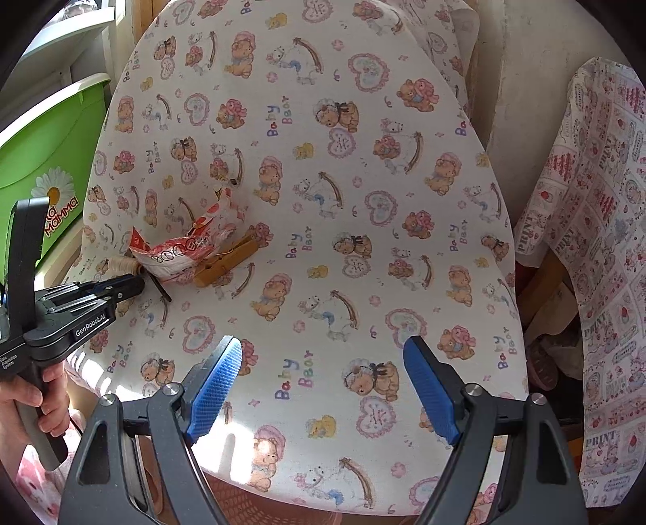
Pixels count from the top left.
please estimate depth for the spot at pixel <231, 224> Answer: roughly 22.3 cm
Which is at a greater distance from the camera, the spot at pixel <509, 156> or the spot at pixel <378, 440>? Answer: the spot at pixel <509, 156>
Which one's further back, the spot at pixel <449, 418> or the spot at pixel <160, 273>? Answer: the spot at pixel <160, 273>
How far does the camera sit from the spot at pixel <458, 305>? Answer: roughly 19.1 cm
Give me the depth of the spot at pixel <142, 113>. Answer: roughly 18.6 cm
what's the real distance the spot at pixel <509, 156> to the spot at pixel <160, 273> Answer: roughly 48.4 cm
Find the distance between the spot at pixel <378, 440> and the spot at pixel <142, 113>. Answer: roughly 38.5 cm
